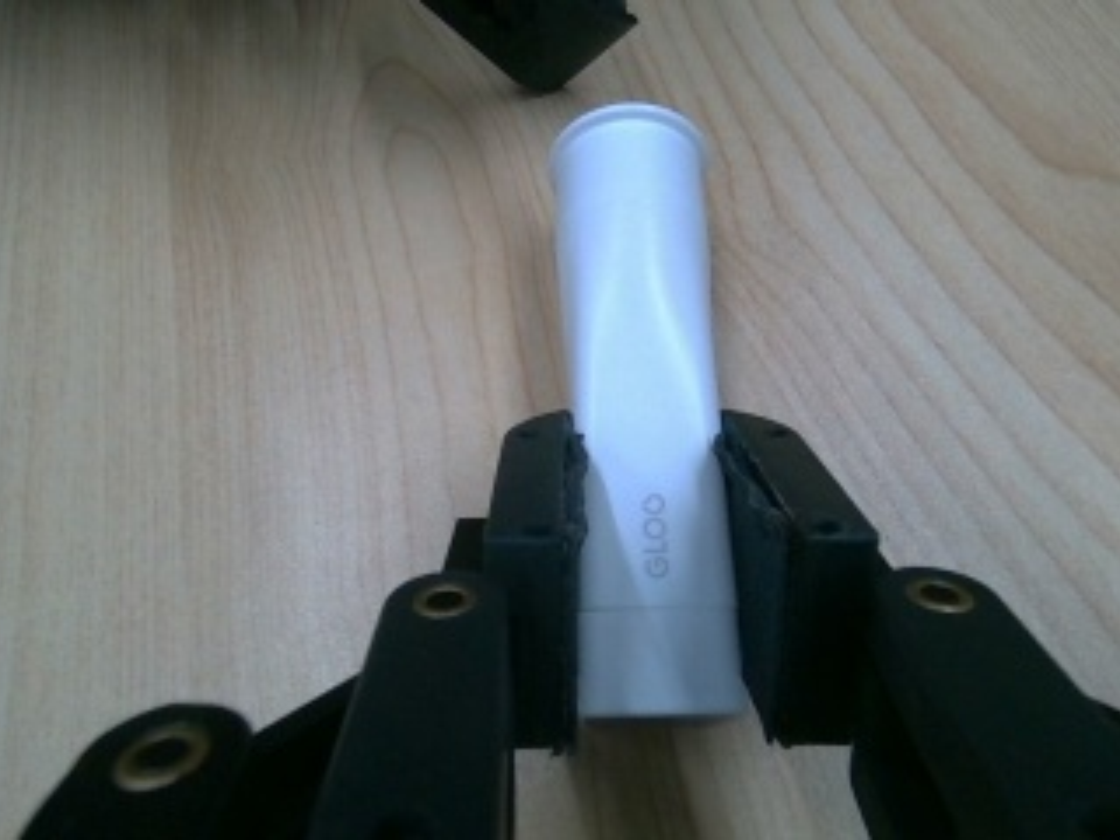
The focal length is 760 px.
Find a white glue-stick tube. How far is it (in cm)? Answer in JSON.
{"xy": [659, 649], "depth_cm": 7.2}
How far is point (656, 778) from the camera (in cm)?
9.6
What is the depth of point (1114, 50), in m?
0.160
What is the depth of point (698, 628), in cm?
7.3
